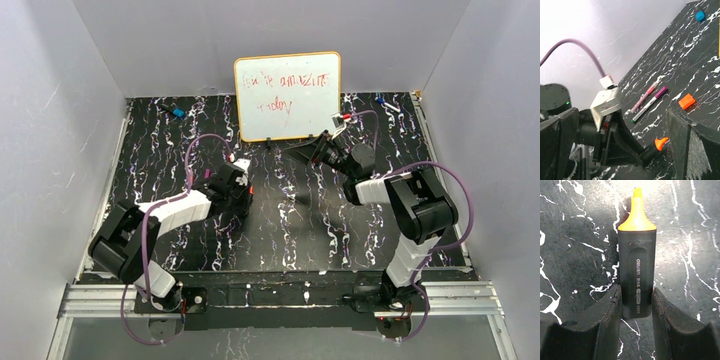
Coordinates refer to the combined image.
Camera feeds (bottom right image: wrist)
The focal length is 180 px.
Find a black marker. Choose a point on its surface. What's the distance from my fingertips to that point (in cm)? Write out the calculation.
Where the fingertips would meet: at (636, 290), depth ≈ 14.9 cm
Black marker: at (636, 267), depth ≈ 12.9 cm
Ahead = object depth − fingertip depth = 12.9 − 14.9 = -2.0 cm
Right of the fingertips ≈ 0.1 cm
Down from the fingertips ≈ -1.9 cm
Distance = √(ahead² + right² + down²) = √((-2.0)² + 0.1² + (-1.9)²) = 2.8 cm
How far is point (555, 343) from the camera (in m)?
0.037
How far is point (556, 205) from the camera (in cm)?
13.2
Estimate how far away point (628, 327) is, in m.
0.171
